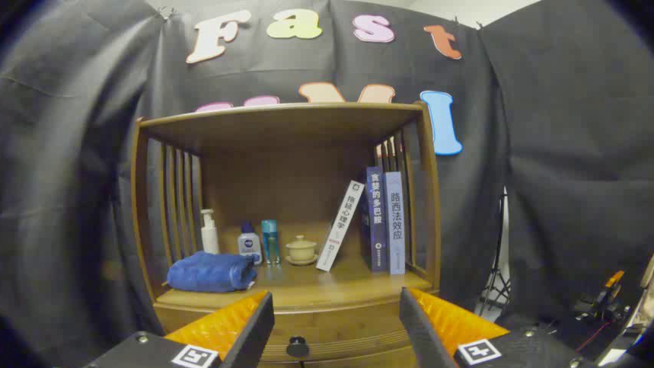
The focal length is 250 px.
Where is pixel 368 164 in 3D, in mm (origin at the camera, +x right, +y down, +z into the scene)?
(126, -68, 757)

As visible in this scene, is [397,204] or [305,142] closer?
[397,204]

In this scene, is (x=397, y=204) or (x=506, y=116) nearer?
(x=397, y=204)

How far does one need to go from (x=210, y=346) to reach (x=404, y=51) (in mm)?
1234

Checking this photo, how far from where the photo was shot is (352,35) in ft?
3.047

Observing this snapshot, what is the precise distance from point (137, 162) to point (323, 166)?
1.674ft

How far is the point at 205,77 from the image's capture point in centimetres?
80.0

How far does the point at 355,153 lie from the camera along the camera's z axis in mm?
757

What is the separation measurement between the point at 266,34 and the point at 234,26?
0.601ft

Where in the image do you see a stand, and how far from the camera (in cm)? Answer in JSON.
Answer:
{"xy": [500, 289], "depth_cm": 104.7}

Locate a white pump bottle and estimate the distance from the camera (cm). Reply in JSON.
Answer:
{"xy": [209, 232], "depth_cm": 58.7}

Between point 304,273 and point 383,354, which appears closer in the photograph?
point 383,354

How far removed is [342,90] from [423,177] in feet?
1.969

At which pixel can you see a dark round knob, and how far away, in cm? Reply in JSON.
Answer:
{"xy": [298, 347], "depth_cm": 31.2}

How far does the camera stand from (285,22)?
34.63 inches

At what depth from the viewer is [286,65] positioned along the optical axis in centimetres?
85.1

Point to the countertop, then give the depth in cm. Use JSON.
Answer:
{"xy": [331, 288], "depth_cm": 44.9}

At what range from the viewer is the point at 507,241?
100.6 centimetres

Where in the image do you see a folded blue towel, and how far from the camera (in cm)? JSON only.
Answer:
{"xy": [211, 273], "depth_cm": 41.1}

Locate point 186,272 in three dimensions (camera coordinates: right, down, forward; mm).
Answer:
(-277, 192, 403)

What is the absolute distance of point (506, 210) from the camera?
0.987m

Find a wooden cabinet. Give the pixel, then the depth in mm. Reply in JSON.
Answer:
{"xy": [289, 273], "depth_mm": 555}

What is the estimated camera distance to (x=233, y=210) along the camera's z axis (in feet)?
2.279
